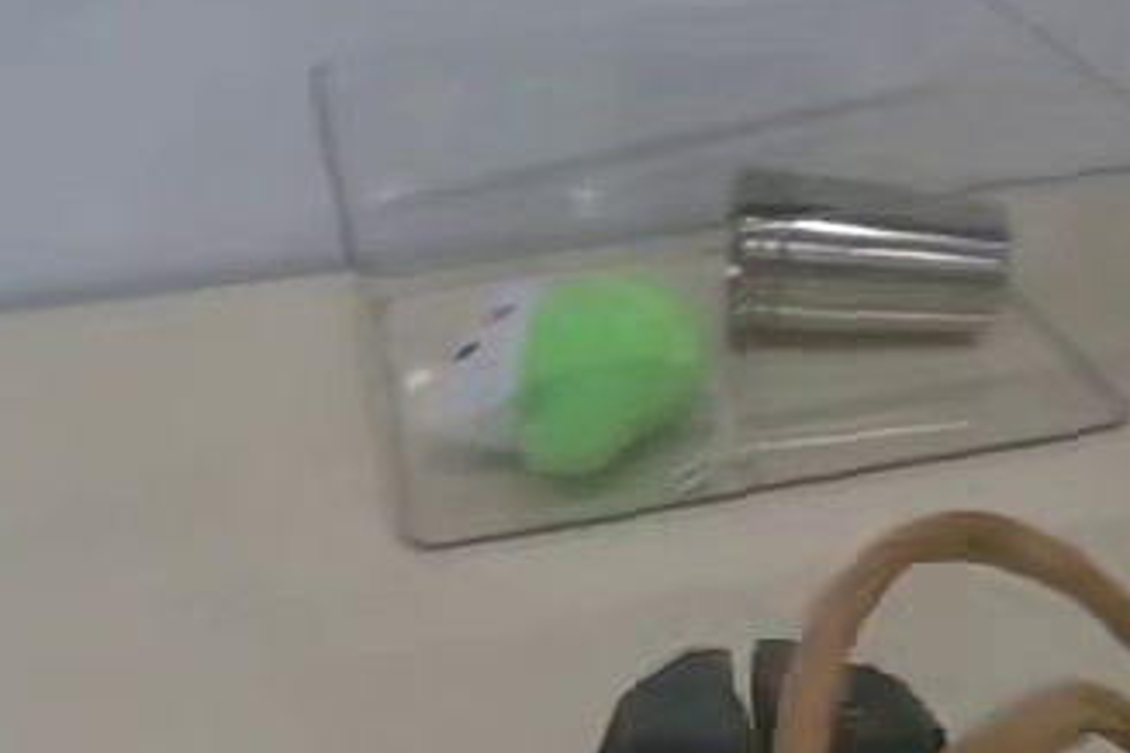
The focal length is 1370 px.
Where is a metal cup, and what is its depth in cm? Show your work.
Position in the image: (831, 253)
Edges: (730, 257), (1007, 257)
Size in pixels = 1007 - 730 = 277 px
Actual size ≈ 9.3 cm
Distance = focal length * actual size / size in pixels = 1370 * 9.3 / 277 = 46.0 cm
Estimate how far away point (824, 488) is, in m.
0.419
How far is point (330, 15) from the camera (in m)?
0.486
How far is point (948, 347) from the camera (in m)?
0.475
